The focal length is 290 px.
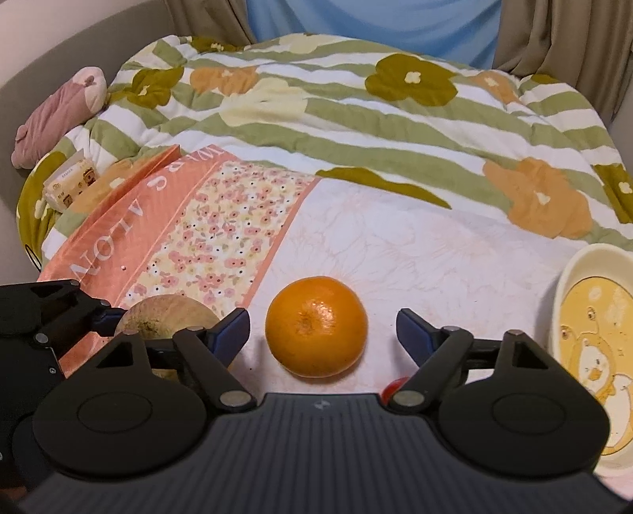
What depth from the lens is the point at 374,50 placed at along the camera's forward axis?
2.607 feet

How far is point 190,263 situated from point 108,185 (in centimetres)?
55.8

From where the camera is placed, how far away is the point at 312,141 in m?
0.626

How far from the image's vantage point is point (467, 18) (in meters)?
0.865

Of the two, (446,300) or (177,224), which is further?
(177,224)

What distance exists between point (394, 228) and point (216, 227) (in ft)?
0.497

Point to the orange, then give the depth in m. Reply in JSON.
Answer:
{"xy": [315, 326], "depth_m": 0.152}

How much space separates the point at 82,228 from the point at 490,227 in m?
0.374

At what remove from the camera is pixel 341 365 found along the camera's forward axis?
0.500 ft

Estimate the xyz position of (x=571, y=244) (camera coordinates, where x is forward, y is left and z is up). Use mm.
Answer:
(419, -486, -3)

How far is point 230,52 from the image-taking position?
1.008 meters

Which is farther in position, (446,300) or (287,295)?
(446,300)

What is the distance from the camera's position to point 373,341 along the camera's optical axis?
0.182 metres

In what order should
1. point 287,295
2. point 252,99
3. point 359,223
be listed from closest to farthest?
point 287,295, point 359,223, point 252,99

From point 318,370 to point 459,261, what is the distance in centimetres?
13.6

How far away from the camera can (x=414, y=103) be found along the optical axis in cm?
65.3

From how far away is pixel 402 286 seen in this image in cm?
20.4

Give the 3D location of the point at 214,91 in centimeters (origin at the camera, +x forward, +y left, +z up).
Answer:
(75.7, 31.4, 44.9)
